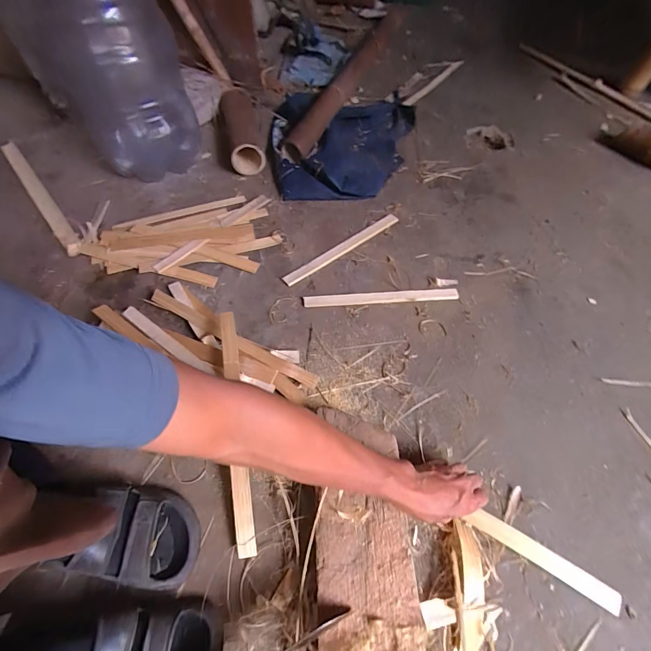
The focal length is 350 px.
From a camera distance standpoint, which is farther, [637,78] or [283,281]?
[637,78]

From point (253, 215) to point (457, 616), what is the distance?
0.79 meters

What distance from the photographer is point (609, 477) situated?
1.711 ft

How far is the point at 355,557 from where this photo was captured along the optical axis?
1.407ft

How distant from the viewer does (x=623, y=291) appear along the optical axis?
703 millimetres

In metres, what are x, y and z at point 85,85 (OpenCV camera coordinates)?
(-0.558, -0.558, 0.811)

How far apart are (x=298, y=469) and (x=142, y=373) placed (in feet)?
0.56

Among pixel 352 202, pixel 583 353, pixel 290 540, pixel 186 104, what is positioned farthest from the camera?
pixel 186 104

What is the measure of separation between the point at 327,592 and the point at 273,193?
0.78 meters

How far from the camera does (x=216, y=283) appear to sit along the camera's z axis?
28.08 inches

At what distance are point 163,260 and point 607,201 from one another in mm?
1009

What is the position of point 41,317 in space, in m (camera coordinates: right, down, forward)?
(-0.163, -0.005, 0.199)

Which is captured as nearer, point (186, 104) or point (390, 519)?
point (390, 519)

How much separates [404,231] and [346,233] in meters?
0.13

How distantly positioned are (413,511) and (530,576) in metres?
0.21

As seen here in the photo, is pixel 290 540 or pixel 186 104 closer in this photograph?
pixel 290 540

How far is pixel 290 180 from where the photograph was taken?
81.7 cm

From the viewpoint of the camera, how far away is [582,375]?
0.61 meters

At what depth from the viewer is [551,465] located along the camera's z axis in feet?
1.73

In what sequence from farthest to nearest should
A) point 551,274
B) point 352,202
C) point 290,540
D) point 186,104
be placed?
point 186,104
point 352,202
point 551,274
point 290,540

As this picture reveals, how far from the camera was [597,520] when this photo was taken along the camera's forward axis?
0.49 metres

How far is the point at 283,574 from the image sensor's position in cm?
46.0

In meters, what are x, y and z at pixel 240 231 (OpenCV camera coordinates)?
(-0.189, -0.208, 0.771)
